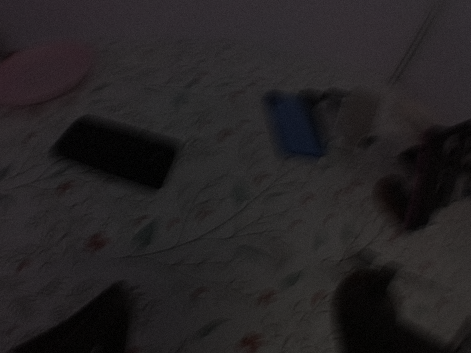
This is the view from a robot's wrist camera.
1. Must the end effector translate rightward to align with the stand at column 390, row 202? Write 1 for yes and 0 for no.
1
